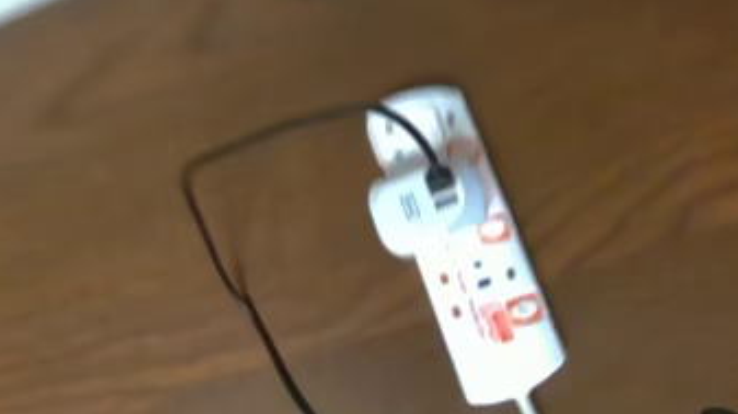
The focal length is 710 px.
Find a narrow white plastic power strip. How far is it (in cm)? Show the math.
Position in the image: (447, 228)
Edge pixels: (458, 373), (555, 333)
Size in the image = √((555 - 458)² + (373 - 333)²) = 105 px
Actual size ≈ 6.5 cm
Distance = focal length × actual size / size in the image = 710 × 6.5 / 105 = 44.0 cm
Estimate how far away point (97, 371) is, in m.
0.533
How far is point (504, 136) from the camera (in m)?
0.490
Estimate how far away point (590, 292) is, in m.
0.458
